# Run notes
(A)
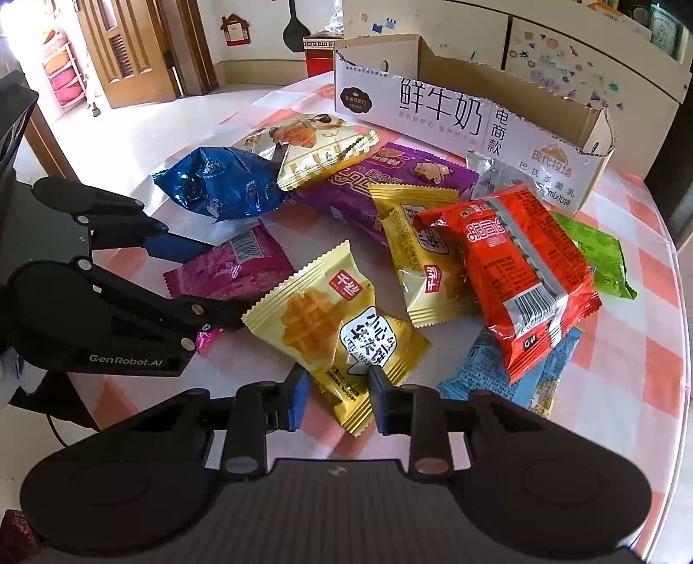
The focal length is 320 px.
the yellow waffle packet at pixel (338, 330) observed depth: 14 cm
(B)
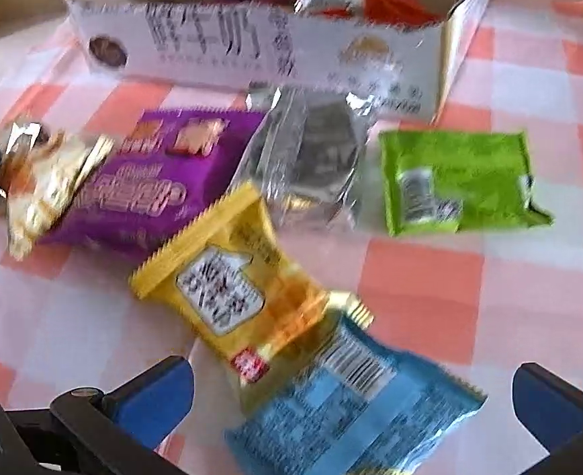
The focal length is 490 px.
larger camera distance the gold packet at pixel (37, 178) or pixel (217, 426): The gold packet at pixel (37, 178)
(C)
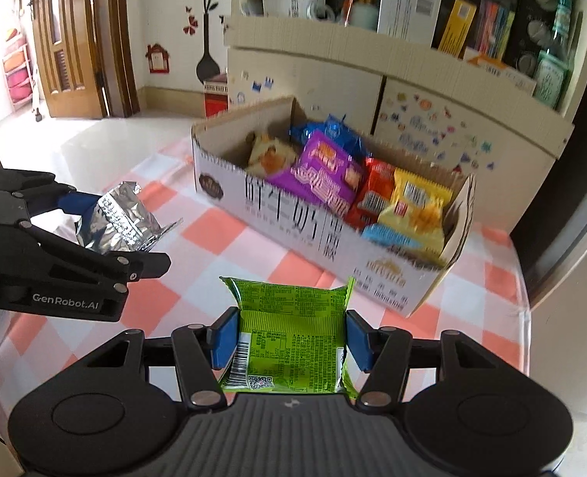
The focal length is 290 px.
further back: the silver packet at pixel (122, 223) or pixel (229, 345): The silver packet at pixel (122, 223)
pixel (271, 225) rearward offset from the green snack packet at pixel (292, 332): 15 cm
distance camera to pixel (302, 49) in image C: 35 cm
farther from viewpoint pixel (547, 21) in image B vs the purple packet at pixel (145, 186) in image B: Pixel (547, 21) in image B
